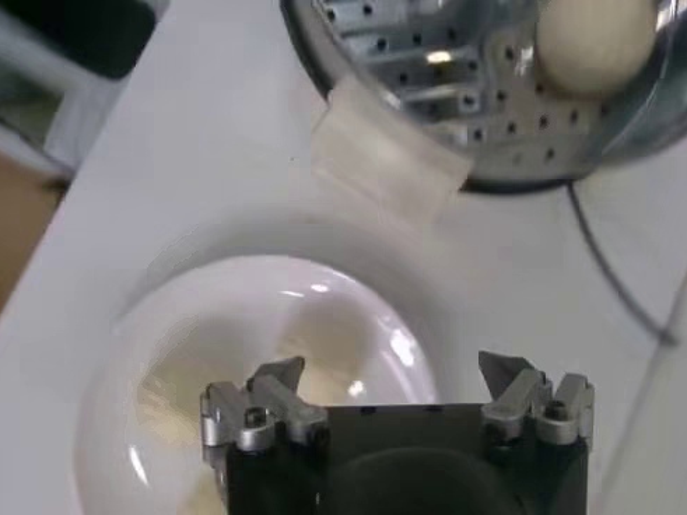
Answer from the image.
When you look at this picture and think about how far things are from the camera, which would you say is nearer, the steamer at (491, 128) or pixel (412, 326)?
The steamer at (491, 128).

